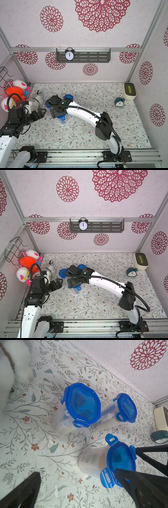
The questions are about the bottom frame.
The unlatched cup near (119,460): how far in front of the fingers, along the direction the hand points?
around 7.8 cm
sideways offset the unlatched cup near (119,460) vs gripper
6.6 cm to the right
